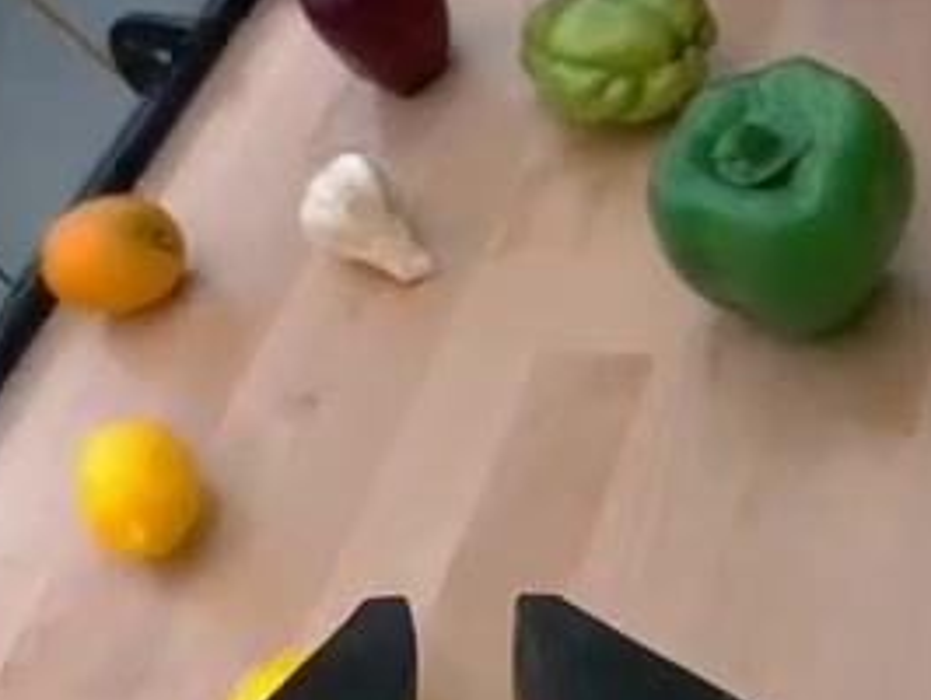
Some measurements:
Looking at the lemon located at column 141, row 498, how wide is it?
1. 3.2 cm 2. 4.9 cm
2.
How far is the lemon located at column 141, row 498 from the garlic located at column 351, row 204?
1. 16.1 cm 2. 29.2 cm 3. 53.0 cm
1.
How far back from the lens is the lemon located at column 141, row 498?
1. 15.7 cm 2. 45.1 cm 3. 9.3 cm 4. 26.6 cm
2.
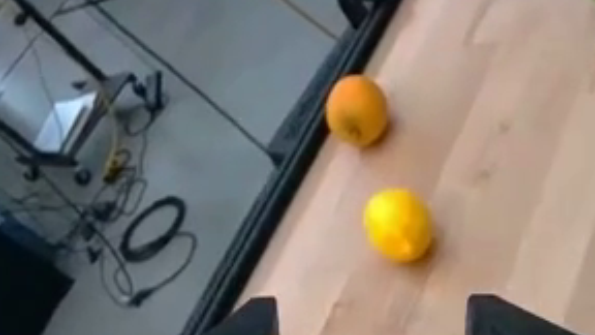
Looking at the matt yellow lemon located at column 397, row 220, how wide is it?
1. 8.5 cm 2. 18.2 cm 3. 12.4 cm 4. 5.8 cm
4.
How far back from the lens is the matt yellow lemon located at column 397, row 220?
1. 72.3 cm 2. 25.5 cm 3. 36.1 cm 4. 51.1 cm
4.
